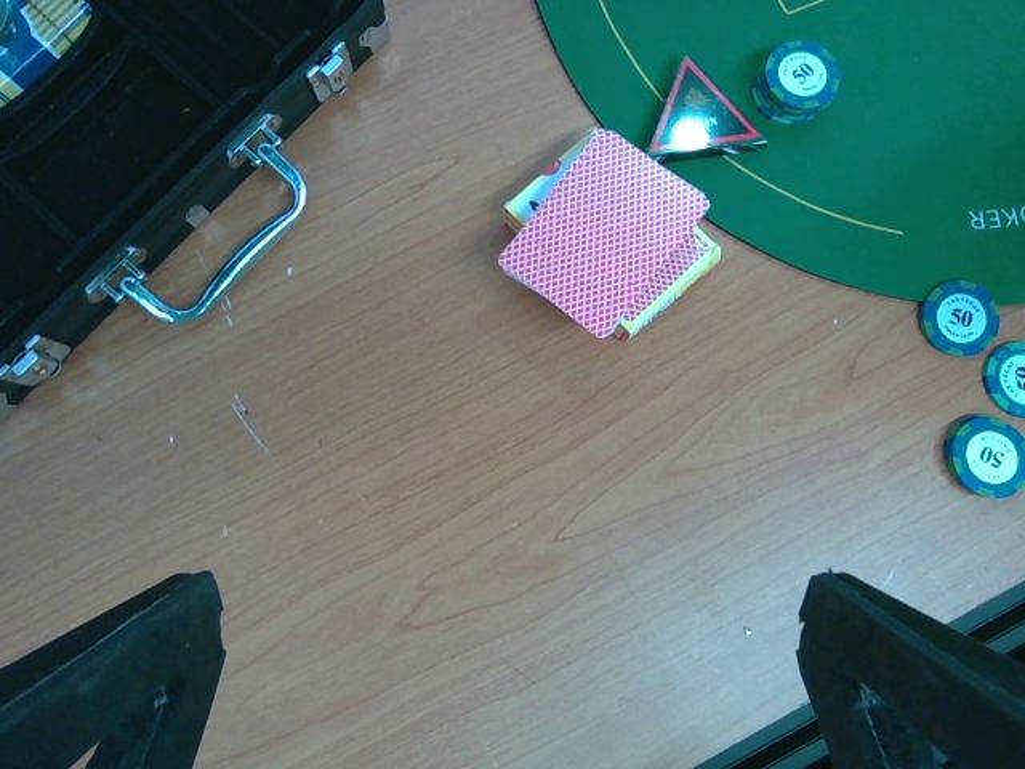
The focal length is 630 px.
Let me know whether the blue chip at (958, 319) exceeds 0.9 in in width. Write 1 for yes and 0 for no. 1
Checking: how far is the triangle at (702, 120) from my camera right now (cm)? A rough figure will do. ~33 cm.
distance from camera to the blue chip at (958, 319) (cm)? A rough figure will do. ~32 cm.
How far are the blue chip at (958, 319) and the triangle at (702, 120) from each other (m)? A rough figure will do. ~0.17 m.
